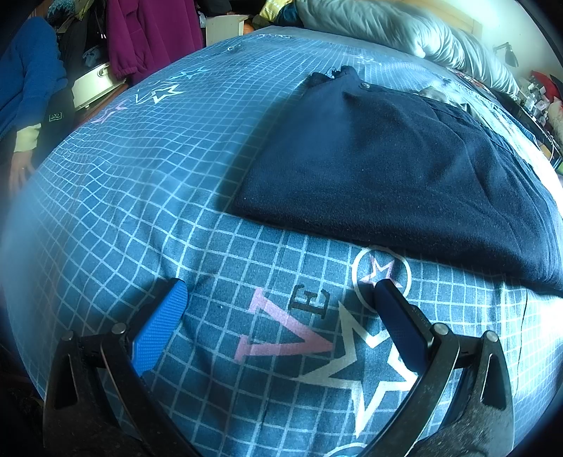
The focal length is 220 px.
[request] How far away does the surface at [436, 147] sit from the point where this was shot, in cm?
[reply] 14.2 cm
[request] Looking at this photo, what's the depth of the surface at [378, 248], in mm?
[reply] 114 mm
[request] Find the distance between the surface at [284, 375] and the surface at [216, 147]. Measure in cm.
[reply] 15.6 cm
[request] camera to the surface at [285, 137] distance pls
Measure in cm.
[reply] 14.0 cm
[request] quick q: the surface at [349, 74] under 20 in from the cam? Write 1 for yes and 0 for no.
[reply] 1
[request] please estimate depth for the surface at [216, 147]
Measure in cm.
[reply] 15.5 cm
